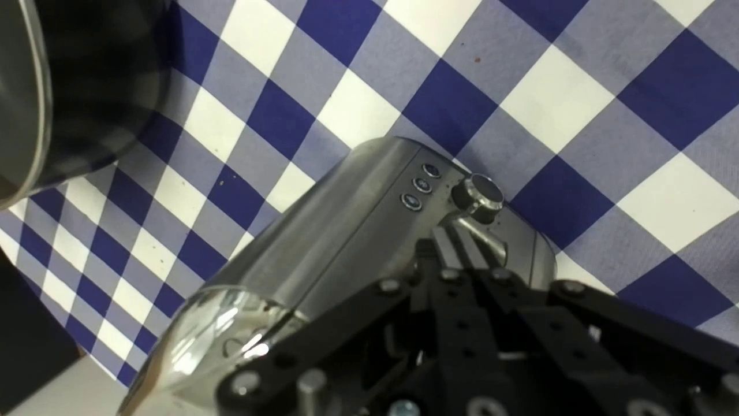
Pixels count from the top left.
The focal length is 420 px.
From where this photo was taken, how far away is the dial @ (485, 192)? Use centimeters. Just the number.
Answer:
21.5
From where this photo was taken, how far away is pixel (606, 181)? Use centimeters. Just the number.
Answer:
24.1
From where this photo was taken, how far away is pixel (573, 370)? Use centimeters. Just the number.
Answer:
8.3
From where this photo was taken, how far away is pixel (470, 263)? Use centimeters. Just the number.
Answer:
13.9
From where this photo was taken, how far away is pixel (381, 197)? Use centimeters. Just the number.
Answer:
19.4
